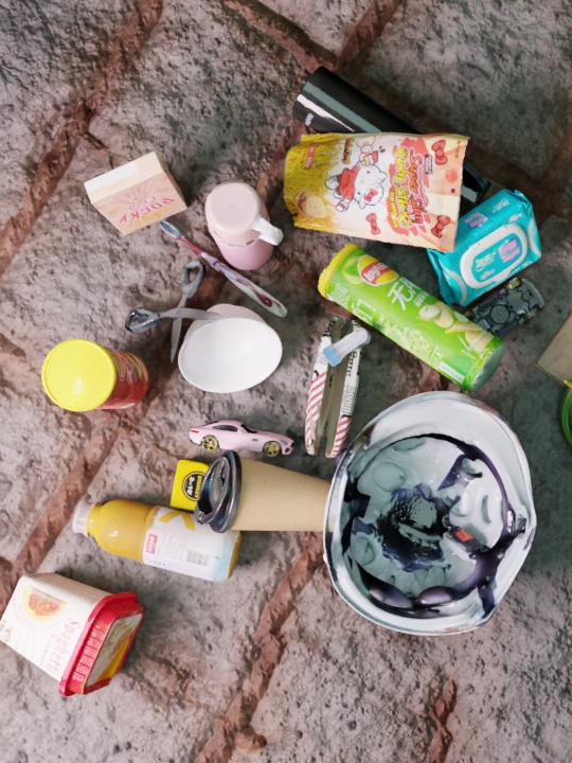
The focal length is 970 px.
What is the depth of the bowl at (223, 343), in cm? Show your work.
Edge pixels: (179, 350), (282, 350)
Physical size across the view ≈ 11.9 cm
Size in pixels = 282 - 179 = 103 px
Depth = focal length × physical size / size in pixels = 970 × 11.9 / 103 = 112.1 cm
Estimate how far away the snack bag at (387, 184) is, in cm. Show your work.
Edge pixels: (283, 176), (459, 198)
Physical size across the view ≈ 19.9 cm
Size in pixels = √((459 - 283)² + (198 - 176)²) = 177 px
Depth = focal length × physical size / size in pixels = 970 × 19.9 / 177 = 109.1 cm
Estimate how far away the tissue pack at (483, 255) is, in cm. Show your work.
Edge pixels: (437, 279), (534, 216)
Physical size across the view ≈ 13.4 cm
Size in pixels = √((534 - 437)² + (279 - 216)²) = 116 px
Depth = focal length × physical size / size in pixels = 970 × 13.4 / 116 = 112.1 cm
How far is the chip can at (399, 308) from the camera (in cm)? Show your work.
Edge pixels: (329, 262), (493, 371)
Physical size across the view ≈ 22.4 cm
Size in pixels = √((493 - 329)² + (371 - 262)²) = 197 px
Depth = focal length × physical size / size in pixels = 970 × 22.4 / 197 = 110.3 cm
